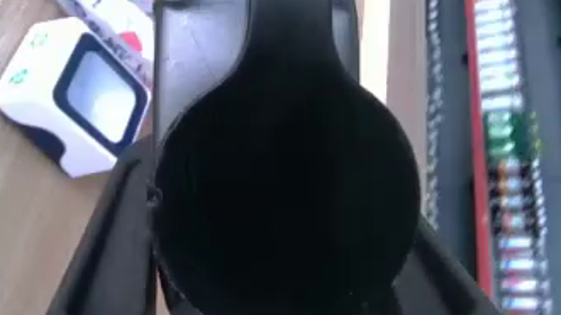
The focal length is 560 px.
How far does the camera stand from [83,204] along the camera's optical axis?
0.521 meters

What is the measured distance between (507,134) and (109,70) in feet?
1.919

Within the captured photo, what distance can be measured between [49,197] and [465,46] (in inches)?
28.53

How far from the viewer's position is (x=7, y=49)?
1.492ft

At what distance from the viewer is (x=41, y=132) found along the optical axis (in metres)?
0.444

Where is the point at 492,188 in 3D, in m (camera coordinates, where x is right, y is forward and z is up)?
(0.281, 0.792, -0.043)

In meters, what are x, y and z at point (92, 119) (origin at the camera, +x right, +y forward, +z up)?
(-0.159, 0.456, 0.033)

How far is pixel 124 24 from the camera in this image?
48.5cm

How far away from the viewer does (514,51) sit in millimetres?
917

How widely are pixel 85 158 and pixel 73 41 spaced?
0.100m

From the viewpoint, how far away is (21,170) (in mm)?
453

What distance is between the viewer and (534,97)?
2.810 feet

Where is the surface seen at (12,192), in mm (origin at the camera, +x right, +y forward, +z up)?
(-225, 442, -29)

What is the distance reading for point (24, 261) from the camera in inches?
17.52

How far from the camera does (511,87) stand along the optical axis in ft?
2.890
